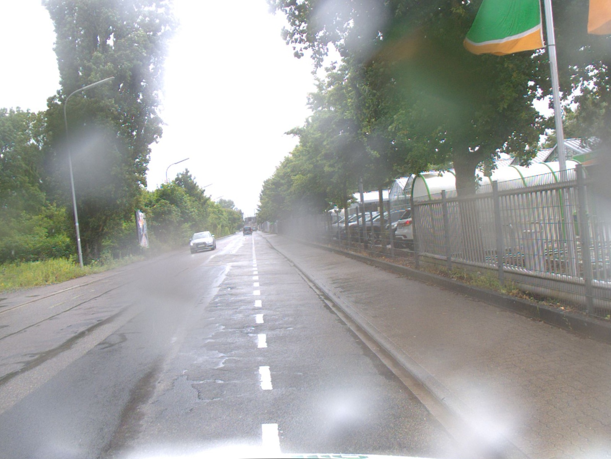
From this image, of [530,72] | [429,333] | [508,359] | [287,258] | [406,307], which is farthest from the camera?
[287,258]

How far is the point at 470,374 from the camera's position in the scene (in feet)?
19.5

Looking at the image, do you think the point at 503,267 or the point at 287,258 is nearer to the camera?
the point at 503,267

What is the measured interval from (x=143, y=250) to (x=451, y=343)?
1584 inches

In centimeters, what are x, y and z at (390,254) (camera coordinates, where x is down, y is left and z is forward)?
(69, -241, 1758)

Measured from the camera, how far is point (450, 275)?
12.2 metres

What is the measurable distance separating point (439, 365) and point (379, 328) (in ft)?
7.88

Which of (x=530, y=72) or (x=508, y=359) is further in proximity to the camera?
(x=530, y=72)

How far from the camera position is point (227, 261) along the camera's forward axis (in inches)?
1173

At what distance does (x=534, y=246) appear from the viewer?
9.24 m

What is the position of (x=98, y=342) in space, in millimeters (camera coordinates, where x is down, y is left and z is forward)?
(1536, 2944, 8704)

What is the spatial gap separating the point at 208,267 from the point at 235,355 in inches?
754

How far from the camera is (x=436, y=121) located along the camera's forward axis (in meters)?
12.4

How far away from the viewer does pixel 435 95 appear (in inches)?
462

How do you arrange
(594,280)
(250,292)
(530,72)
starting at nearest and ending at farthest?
(594,280)
(530,72)
(250,292)

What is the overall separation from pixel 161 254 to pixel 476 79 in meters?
42.8

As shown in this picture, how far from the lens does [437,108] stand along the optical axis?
39.0ft

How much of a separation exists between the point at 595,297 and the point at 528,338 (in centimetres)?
95

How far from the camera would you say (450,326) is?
27.1 feet

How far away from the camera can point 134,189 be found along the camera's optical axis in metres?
45.8

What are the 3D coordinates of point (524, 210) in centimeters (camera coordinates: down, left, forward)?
(-27, -327, 930)

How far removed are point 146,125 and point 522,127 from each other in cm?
3761

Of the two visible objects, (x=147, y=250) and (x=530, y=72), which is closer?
(x=530, y=72)
